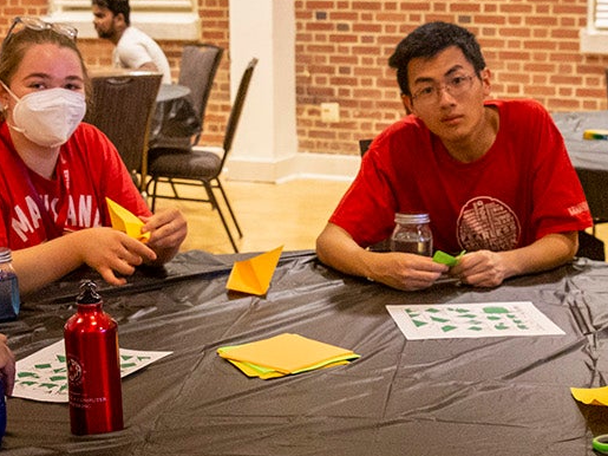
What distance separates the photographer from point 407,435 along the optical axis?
1.58 meters

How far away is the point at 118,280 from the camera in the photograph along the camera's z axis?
2362 mm

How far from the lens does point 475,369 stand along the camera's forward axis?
1862 mm

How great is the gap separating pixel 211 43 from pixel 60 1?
1305 mm

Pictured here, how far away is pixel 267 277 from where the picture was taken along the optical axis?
239 cm

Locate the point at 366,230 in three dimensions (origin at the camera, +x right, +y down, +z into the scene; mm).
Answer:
(146, 7, 2716)

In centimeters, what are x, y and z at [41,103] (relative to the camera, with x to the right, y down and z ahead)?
(-54, -26, 246)

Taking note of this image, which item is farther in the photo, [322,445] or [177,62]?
[177,62]

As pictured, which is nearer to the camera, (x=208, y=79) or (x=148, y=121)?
(x=148, y=121)

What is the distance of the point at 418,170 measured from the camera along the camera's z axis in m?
2.77

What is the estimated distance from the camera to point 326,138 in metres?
8.12

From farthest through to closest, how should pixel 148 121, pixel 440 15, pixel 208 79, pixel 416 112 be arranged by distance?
pixel 440 15 > pixel 208 79 > pixel 148 121 > pixel 416 112

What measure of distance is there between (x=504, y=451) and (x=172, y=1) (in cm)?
718

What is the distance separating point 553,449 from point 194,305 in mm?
920

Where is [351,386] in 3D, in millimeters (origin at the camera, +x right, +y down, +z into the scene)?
(72, 241, 1775)

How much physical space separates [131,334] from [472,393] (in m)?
0.64

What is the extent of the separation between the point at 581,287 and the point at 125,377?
103cm

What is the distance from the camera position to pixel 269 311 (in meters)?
2.21

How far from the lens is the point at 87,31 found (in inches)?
336

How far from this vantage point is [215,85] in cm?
824

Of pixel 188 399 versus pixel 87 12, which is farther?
pixel 87 12

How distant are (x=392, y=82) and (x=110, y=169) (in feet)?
16.8

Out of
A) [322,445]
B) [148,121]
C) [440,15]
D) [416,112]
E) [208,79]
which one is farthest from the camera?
[440,15]
